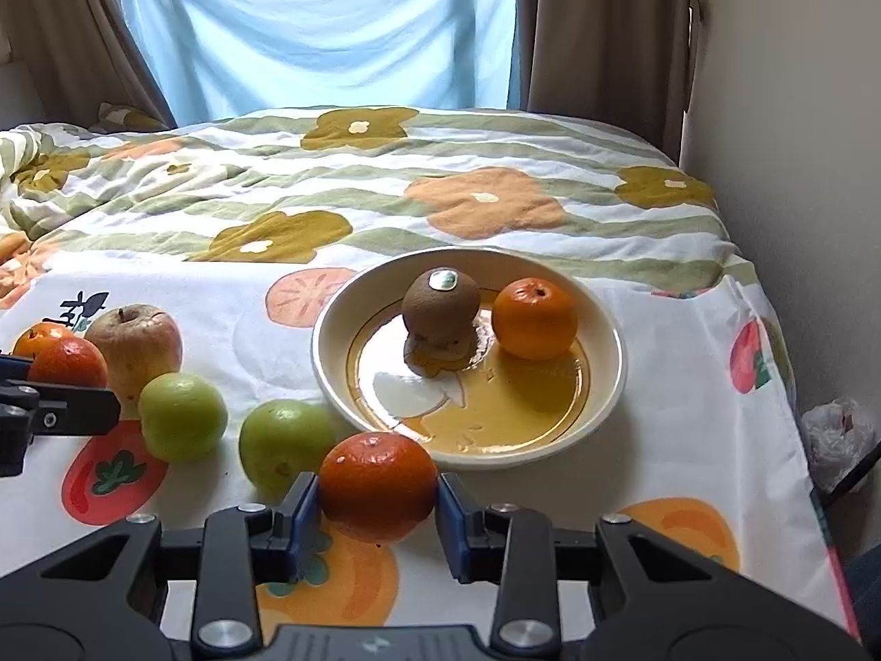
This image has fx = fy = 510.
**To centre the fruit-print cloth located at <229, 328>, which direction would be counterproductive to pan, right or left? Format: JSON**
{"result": "right"}

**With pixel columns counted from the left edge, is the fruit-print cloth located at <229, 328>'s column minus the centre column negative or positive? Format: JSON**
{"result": "negative"}

